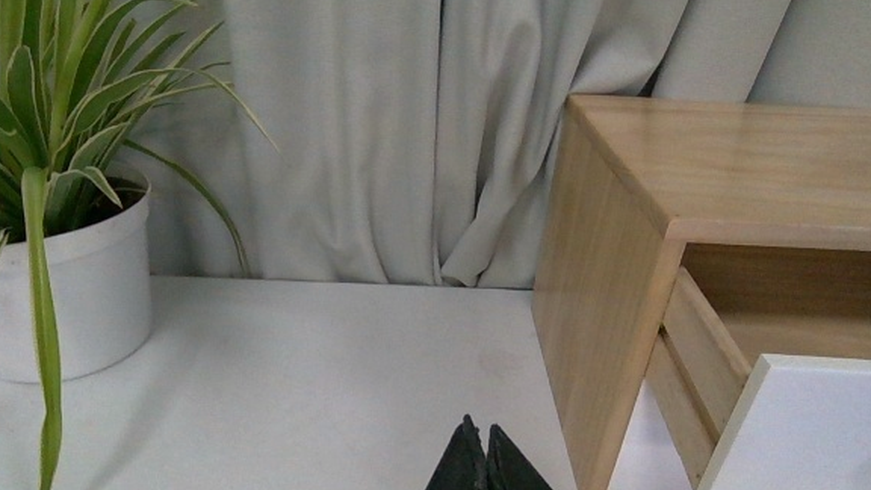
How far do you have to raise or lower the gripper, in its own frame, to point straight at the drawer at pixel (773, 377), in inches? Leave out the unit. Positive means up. -2.1
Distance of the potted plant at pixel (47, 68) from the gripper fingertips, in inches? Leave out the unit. 17.3
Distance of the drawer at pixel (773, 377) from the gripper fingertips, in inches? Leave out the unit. 6.3
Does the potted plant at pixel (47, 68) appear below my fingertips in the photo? no
